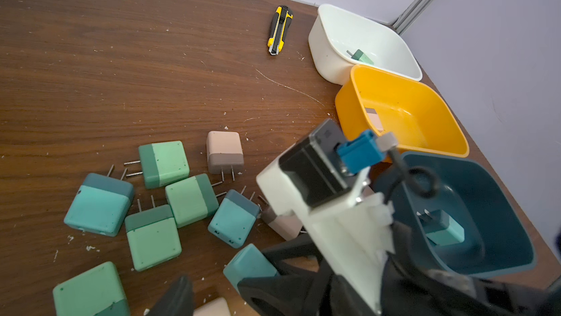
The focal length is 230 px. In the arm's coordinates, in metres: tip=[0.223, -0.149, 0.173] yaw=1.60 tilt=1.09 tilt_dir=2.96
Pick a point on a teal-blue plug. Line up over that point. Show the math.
Teal-blue plug: pixel (236, 214)
Going straight down, the gripper lands at: (198, 296)
Gap right in the image: about 0.026 m
Gap up in the image: about 0.069 m
Image right, in the arm's axes = (cos(yaw), sin(yaw)) = (cos(1.60), sin(1.60)) = (-0.029, 1.000)
Image up, in the arm's axes = (-sin(yaw), cos(yaw)) = (-1.000, -0.029)
Move = gap right * image right + gap up * image up = 0.026 * (-0.029, 1.000) + 0.069 * (-1.000, -0.029) = (-0.070, 0.024) m
New position = tip + move = (0.223, -0.149) + (-0.070, 0.024) = (0.153, -0.125) m
Length of the move = sqrt((-0.070)^2 + 0.024^2) = 0.074 m
Lined up already (within 0.02 m)? 0.074 >= 0.02, so no
